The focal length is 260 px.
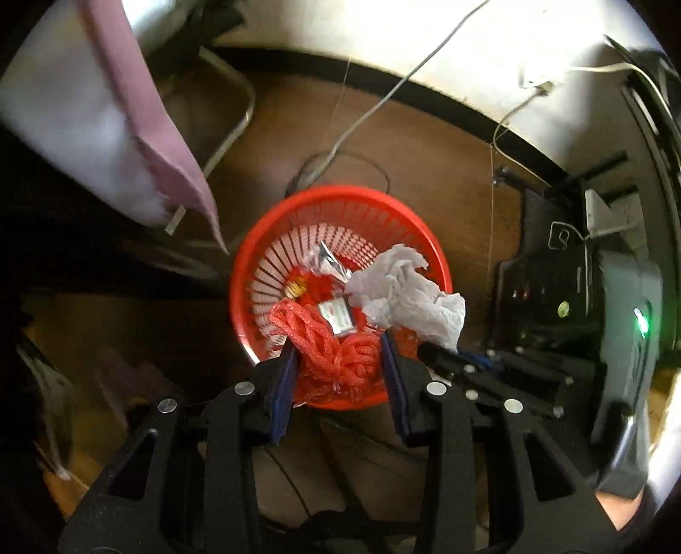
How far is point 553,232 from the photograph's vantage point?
68.8 centimetres

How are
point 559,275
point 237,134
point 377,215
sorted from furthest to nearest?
1. point 237,134
2. point 559,275
3. point 377,215

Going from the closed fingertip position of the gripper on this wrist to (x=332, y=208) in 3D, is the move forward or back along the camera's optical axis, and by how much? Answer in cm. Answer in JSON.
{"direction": "forward", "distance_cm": 12.8}

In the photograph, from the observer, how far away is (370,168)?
699 mm

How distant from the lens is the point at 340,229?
1.021 feet

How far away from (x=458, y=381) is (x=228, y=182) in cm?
69.4

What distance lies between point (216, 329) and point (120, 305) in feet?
1.077

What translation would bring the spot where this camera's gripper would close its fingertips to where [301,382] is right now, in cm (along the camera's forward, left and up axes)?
(-2.0, 1.8, -1.4)

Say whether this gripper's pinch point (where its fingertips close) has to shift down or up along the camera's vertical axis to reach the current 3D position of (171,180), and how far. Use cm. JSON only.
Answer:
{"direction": "up", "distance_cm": 7.3}

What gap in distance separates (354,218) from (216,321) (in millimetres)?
487

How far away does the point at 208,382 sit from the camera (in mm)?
571

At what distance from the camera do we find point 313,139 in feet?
2.240

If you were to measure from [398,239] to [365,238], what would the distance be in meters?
0.052

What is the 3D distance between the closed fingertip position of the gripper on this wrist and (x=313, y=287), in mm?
202

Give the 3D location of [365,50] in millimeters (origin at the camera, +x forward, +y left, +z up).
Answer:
(561, -72, 656)

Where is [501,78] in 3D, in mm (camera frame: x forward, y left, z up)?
(495, -468, 571)

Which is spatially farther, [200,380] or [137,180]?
[200,380]

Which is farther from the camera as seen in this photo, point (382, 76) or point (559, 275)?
point (382, 76)

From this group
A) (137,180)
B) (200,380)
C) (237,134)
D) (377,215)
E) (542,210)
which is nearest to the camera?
(137,180)

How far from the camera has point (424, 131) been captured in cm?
75.1

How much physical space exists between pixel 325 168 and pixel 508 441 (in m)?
0.716

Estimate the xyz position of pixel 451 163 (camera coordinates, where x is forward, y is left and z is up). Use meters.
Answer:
(0.751, -0.361, 0.363)

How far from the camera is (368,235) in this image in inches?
12.20

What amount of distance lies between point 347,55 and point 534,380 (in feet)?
2.867

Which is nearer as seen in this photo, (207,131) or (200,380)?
(200,380)

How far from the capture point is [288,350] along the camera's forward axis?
0.104 m

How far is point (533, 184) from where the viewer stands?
767 millimetres
